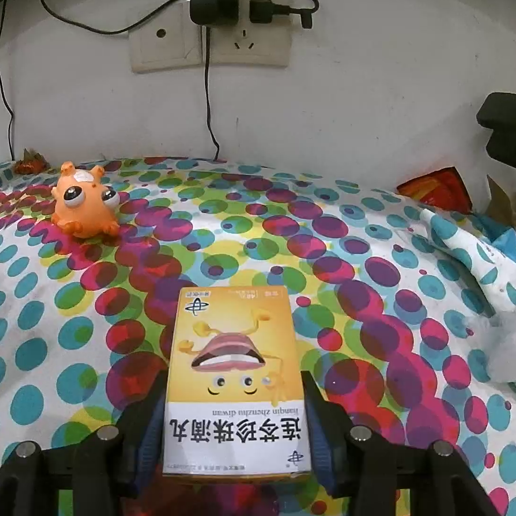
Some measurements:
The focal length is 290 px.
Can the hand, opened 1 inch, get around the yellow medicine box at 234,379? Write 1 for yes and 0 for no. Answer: 0
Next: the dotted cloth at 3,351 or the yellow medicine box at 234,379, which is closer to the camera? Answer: The yellow medicine box is closest.
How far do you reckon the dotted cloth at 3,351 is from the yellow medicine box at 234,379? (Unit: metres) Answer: I get 0.158 metres.
